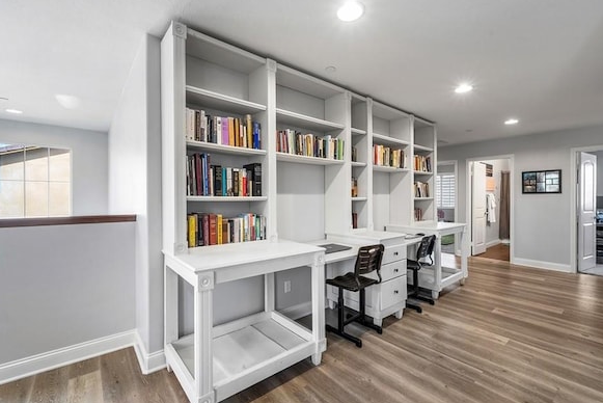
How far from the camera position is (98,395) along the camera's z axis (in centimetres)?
177

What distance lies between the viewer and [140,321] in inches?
88.2

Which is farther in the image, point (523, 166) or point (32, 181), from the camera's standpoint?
point (523, 166)

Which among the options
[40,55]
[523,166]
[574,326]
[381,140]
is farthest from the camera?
[523,166]

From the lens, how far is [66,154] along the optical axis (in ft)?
14.6

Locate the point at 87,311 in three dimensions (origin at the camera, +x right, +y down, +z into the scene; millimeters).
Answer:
(-1681, 859, 2183)

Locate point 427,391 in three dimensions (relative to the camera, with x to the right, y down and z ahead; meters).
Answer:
(0.82, 1.24, 1.85)

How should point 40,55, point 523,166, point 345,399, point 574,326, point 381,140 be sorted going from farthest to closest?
point 523,166
point 381,140
point 574,326
point 40,55
point 345,399

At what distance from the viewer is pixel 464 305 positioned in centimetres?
326

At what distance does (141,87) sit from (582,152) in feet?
21.4

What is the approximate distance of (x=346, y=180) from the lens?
3.00 metres

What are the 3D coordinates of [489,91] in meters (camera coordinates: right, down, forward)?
(2.10, -1.23, 3.13)

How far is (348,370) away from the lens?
2059mm

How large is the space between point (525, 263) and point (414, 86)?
4308mm

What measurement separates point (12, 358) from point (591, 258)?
301 inches

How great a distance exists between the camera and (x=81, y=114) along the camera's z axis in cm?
383

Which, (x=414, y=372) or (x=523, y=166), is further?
(x=523, y=166)

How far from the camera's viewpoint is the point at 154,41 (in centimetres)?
206

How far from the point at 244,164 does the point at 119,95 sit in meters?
1.91

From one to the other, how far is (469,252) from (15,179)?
8.11 metres

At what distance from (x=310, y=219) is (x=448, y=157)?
15.0ft

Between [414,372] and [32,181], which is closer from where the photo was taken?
[414,372]

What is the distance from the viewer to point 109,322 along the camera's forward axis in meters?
2.28
